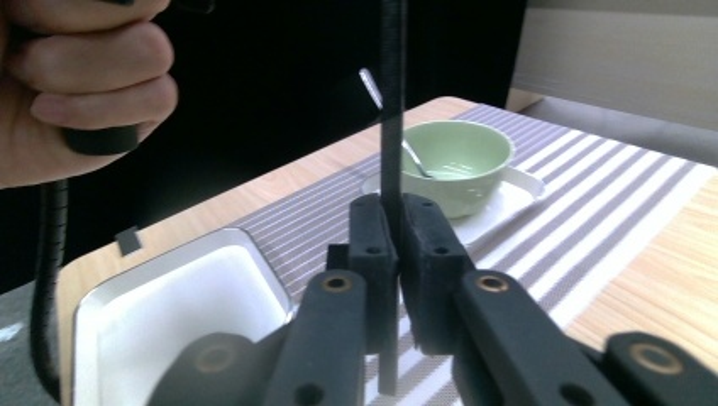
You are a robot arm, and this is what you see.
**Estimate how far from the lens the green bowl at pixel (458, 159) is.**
Approximately 0.404m.

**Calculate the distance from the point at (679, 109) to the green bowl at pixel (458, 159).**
Approximately 1.326m.

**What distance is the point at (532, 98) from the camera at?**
Approximately 2.036m.

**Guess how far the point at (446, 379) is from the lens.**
Approximately 0.241m.

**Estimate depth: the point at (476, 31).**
Approximately 1.298m.

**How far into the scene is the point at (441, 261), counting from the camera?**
Approximately 0.074m.

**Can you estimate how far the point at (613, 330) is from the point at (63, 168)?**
Approximately 0.332m.

